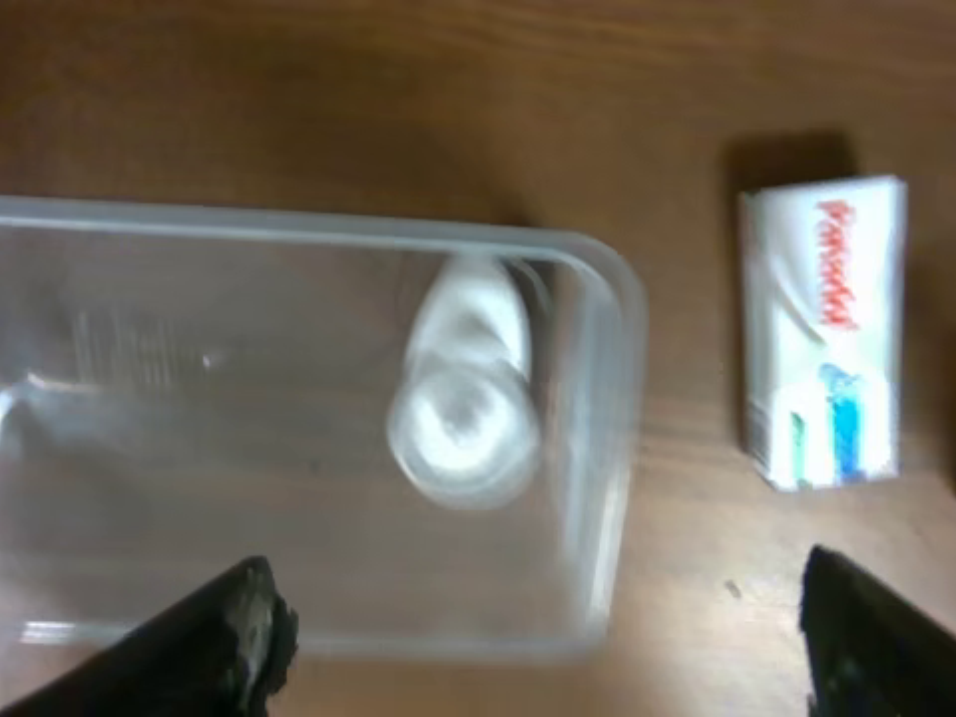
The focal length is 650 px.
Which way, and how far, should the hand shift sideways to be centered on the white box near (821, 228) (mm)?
Measured sideways from the fingers, the position of the white box near (821, 228) is 114 mm to the right.
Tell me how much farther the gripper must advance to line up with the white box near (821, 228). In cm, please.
For the fingertips to be even with the white box near (821, 228), the arm must advance 16.9 cm.
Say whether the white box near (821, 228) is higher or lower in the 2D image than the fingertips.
In the 2D image, the white box near (821, 228) appears higher than the fingertips.
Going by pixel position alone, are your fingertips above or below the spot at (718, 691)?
The fingertips appear above the spot at (718, 691) in the image.
